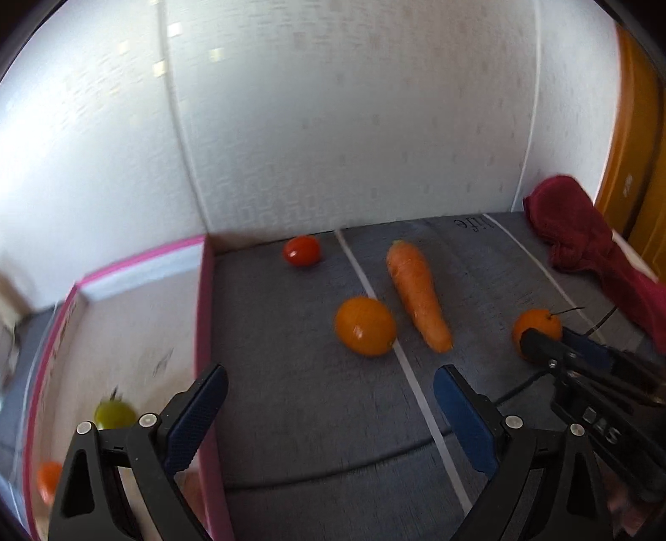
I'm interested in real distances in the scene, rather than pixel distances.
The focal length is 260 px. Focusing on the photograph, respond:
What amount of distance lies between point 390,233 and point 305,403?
7.20 inches

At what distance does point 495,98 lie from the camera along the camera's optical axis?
0.196 meters

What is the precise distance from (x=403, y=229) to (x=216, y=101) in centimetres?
21.4

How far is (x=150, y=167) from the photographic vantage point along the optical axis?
0.560 feet

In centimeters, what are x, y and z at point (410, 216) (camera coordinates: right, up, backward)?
(8.5, 6.1, -27.5)

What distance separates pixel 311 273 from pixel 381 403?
0.120 m

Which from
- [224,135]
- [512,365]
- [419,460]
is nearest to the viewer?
[419,460]

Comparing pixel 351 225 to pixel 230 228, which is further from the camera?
pixel 351 225

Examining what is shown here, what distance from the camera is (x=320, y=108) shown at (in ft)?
0.605

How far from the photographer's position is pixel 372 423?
12.1cm

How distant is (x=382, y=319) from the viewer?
0.476 feet

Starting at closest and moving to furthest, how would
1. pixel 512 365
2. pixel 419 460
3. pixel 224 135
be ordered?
pixel 419 460 → pixel 512 365 → pixel 224 135

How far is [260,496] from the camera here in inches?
3.52

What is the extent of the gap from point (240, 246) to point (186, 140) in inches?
4.66

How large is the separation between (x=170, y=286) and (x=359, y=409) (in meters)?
0.198

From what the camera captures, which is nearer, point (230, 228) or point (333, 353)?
point (333, 353)

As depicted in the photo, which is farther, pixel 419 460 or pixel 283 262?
pixel 283 262

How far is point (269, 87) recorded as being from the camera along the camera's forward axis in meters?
0.162

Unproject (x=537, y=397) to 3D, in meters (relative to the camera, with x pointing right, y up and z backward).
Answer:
(0.133, -0.078, -0.113)

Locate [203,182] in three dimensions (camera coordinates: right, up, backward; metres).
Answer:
(-0.112, 0.079, -0.198)

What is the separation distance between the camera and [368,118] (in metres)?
0.197

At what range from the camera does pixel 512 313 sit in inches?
6.61

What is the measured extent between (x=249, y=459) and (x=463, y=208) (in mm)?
324
